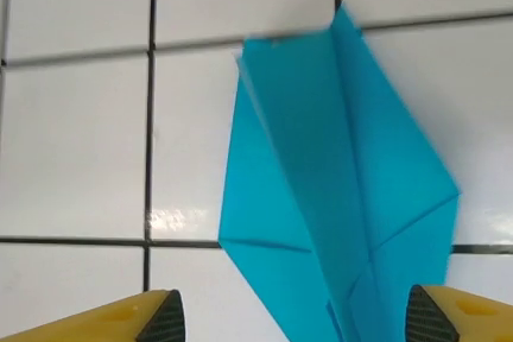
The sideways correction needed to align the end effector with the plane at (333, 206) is 18 mm to the right.
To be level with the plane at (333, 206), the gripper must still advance 95 mm.
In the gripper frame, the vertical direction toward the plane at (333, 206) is down.
